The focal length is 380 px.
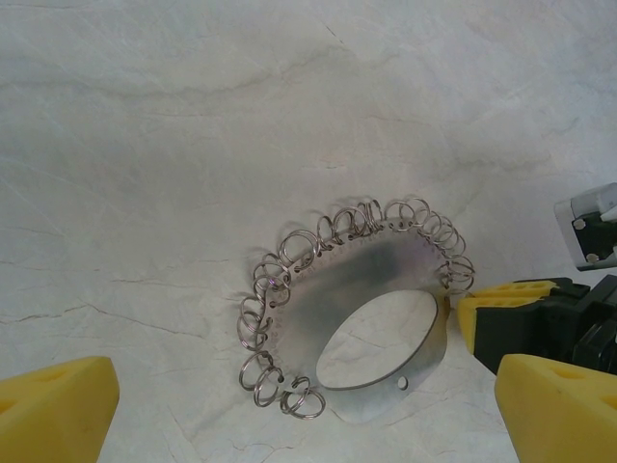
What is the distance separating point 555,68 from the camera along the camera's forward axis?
45.5 cm

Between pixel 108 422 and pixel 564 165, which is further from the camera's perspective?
pixel 564 165

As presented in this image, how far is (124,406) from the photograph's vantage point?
0.181 m

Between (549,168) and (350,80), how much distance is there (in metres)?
0.256

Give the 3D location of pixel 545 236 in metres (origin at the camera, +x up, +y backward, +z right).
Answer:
(-0.004, -0.373, 0.241)

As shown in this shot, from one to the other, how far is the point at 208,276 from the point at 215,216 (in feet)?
0.116

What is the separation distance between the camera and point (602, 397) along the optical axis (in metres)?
0.069

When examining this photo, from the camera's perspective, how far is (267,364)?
0.219 m

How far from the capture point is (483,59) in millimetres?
386

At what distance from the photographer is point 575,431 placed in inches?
2.69

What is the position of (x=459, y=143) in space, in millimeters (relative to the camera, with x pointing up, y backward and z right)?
(81, -341, 141)

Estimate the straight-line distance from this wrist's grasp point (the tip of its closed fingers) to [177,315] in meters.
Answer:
0.129

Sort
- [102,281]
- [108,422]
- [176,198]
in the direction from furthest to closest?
[176,198], [102,281], [108,422]

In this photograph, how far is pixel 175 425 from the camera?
19.1 cm

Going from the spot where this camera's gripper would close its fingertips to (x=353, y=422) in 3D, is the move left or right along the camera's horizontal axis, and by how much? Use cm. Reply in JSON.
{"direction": "right", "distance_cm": 3.1}

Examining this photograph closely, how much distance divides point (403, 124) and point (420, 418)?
223mm

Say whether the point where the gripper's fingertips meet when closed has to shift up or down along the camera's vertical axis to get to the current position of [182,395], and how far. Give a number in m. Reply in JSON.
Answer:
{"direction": "down", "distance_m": 0.050}

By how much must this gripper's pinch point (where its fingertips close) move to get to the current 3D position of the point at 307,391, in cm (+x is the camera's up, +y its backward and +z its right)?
(-6.0, -13.3, 0.2)

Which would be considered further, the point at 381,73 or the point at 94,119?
the point at 381,73

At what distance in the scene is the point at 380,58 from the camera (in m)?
0.316

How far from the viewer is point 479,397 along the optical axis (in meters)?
0.289

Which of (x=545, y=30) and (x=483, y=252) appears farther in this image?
(x=545, y=30)

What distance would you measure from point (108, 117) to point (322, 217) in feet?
0.462

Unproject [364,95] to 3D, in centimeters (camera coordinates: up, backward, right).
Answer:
(10.8, -29.9, 4.9)

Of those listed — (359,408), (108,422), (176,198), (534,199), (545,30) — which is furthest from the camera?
(545,30)

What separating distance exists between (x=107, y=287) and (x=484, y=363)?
9.23 inches

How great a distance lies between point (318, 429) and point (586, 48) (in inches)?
23.29
